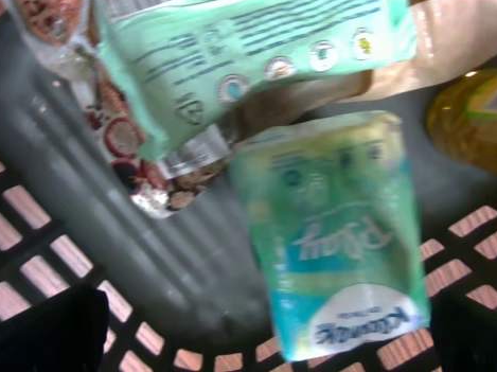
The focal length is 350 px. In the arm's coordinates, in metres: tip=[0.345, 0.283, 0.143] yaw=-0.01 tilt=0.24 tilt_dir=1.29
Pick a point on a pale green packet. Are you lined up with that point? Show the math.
Pale green packet: pixel (321, 171)
Going straight down, the gripper lands at: (259, 280)
Offset right in the picture ≈ 0.018 m
Offset up in the picture ≈ 0.035 m
Picture right, in the arm's axes = (cos(yaw), sin(yaw)) = (cos(-0.01), sin(-0.01)) = (1.000, -0.010)
Picture up, in the arm's axes = (-sin(yaw), cos(yaw)) = (0.010, 1.000)
Move = offset right × picture right + offset up × picture up = 0.018 × (1.000, -0.010) + 0.035 × (0.010, 1.000) = (0.018, 0.035) m
Target = tip + move = (0.345, 0.283) + (0.018, 0.035) = (0.363, 0.318) m
Length of the move = √(0.018² + 0.035²) = 0.039 m
Lined up (within 0.02 m)? 0.039 ≥ 0.02, so no
